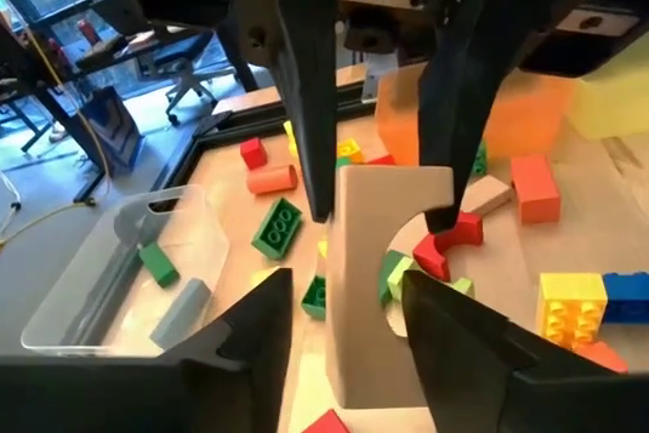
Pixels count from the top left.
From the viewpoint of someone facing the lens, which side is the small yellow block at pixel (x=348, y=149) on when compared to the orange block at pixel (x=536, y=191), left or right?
Right.
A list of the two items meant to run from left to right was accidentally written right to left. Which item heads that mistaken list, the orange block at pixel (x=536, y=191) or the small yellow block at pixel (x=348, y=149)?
The orange block.
